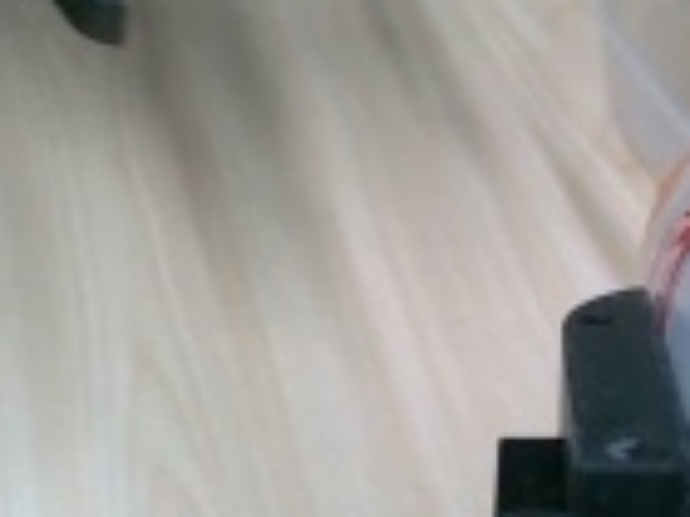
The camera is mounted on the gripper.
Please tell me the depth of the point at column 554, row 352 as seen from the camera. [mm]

about 314 millimetres

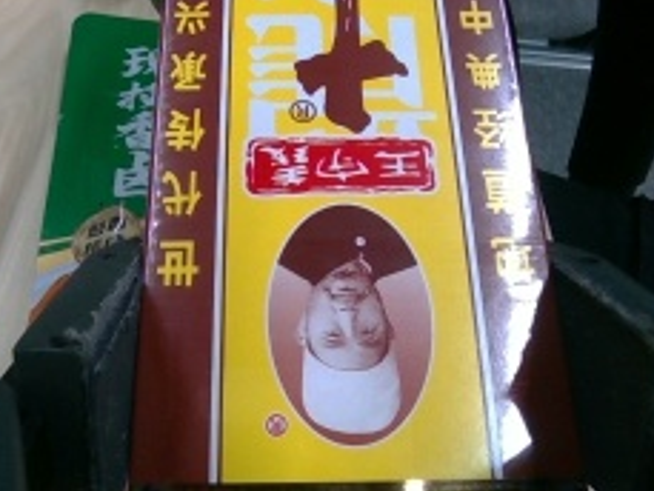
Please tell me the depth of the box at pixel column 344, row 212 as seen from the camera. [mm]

about 83 millimetres

